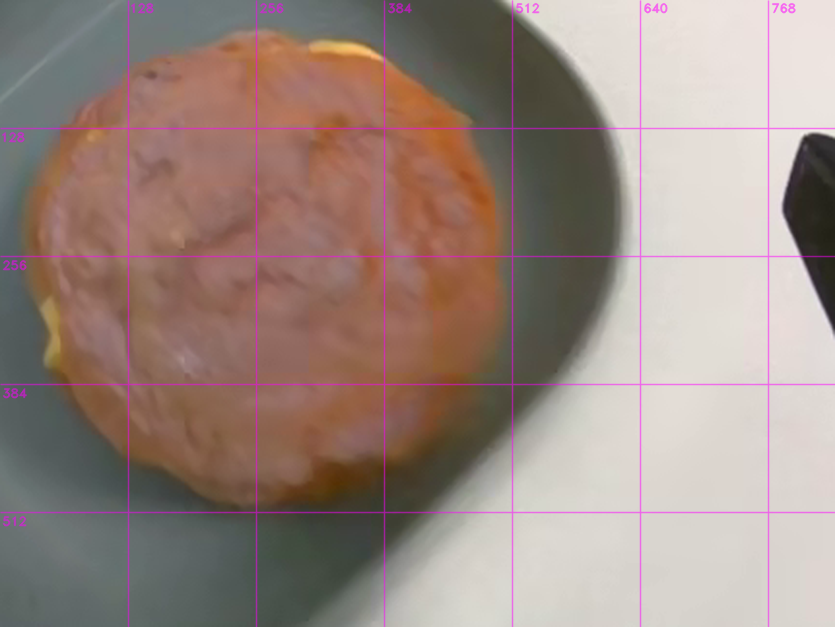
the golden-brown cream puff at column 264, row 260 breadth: 71mm
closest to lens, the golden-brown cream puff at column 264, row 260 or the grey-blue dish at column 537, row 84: The golden-brown cream puff
